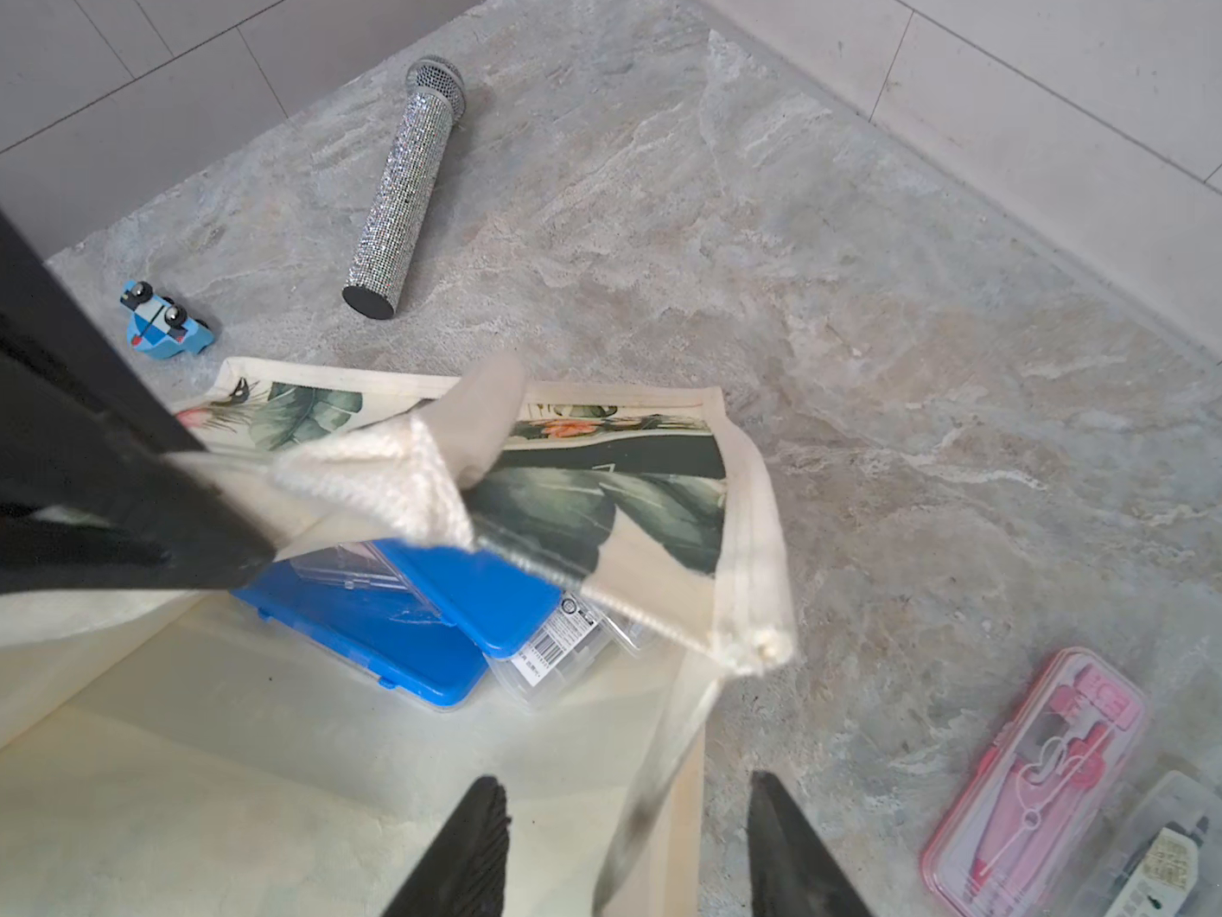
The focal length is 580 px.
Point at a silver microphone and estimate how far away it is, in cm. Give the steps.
Position in the image: (405, 190)
Edges: (368, 317), (445, 59)
Size in pixels = √((445 − 368)² + (317 − 59)²) = 269 px
Physical size ≈ 23.5 cm
Depth = focal length × physical size ÷ size in pixels = 580 × 23.5 ÷ 269 = 50.7 cm
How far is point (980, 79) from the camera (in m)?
0.449
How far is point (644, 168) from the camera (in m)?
0.516
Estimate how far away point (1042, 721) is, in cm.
33.2
